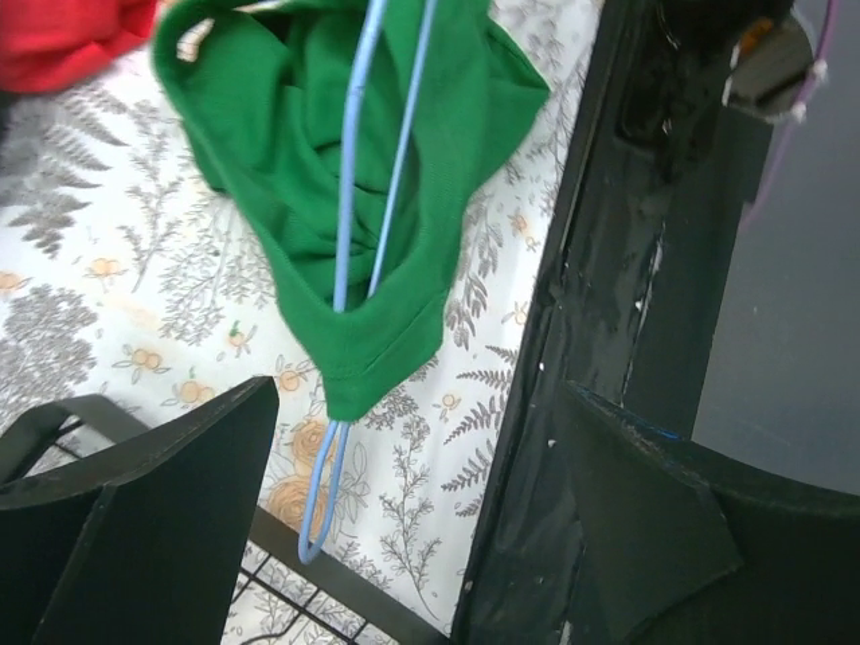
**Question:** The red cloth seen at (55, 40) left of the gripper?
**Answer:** Yes.

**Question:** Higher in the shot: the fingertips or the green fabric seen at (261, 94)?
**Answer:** In the shot, the green fabric seen at (261, 94) appears higher than the fingertips.

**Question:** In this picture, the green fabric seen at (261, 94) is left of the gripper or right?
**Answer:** The answer is left.

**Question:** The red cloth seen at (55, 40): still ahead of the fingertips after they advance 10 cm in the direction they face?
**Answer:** Yes.

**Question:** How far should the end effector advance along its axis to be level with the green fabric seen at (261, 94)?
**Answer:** Still 19.3 cm.

